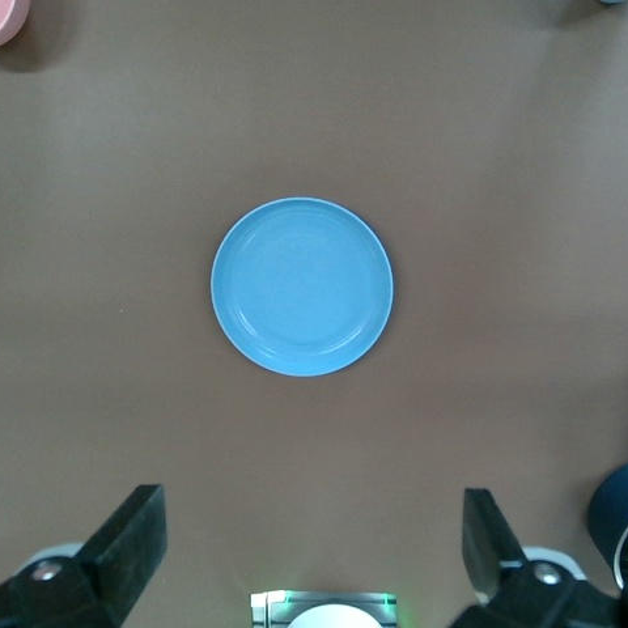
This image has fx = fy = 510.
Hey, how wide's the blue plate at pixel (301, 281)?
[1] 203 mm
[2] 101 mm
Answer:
[1]
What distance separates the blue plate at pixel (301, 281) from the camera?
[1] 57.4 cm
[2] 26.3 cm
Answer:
[1]
